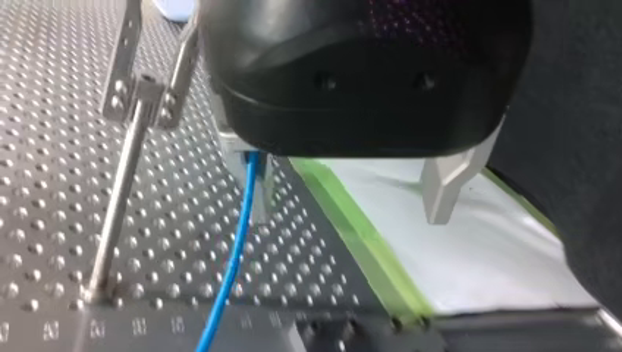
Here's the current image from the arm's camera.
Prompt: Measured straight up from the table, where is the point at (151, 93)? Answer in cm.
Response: 11.9 centimetres.

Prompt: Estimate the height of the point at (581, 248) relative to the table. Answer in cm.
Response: 2.0 centimetres.

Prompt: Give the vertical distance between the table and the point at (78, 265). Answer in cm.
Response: 0.0 centimetres.

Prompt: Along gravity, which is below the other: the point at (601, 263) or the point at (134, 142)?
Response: The point at (601, 263).

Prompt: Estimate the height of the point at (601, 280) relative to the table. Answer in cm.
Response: 1.5 centimetres.

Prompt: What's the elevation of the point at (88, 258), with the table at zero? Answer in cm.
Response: 0.0 centimetres.

